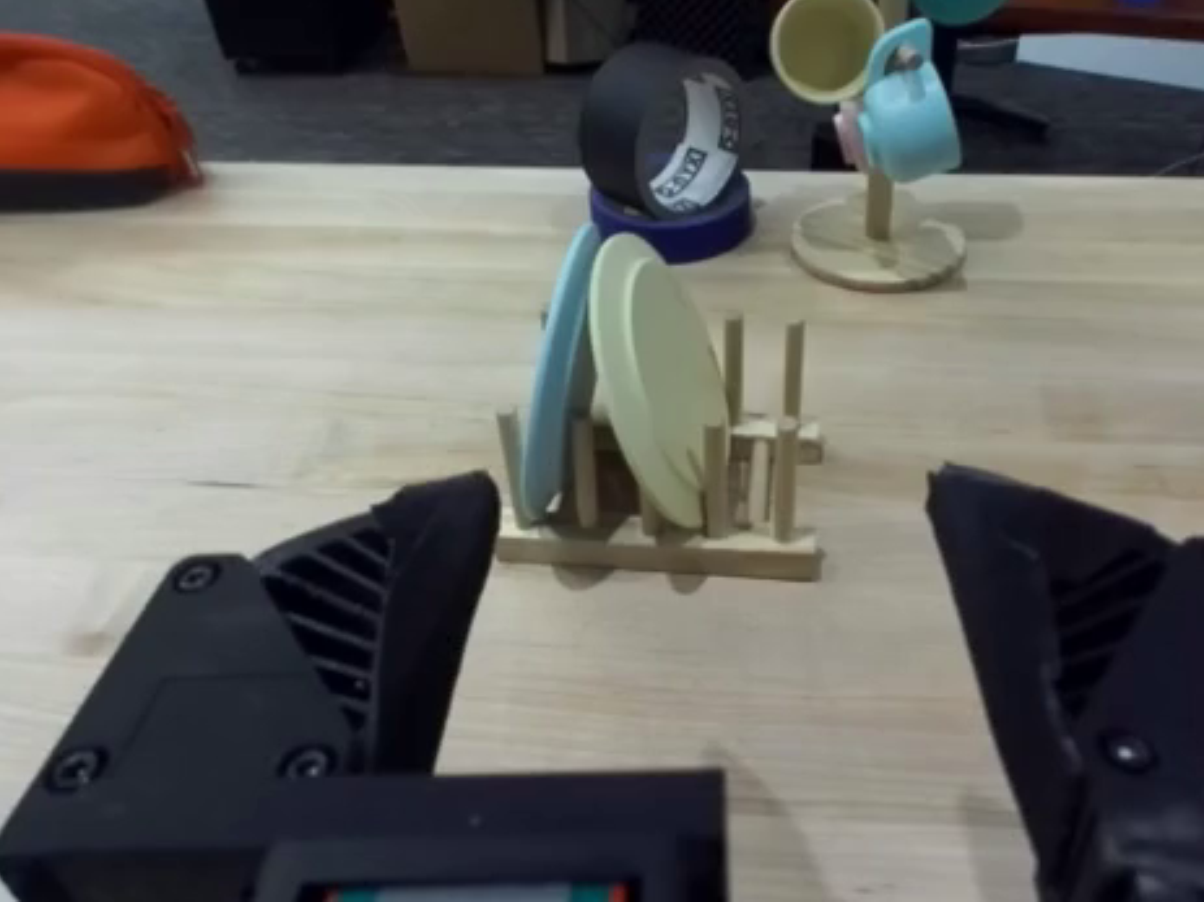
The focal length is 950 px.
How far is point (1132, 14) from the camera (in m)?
1.294
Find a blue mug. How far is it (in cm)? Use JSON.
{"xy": [908, 123], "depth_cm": 45.1}
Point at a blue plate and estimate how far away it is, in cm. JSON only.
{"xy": [560, 399], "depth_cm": 31.7}
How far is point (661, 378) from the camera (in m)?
0.337
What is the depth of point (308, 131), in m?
2.871
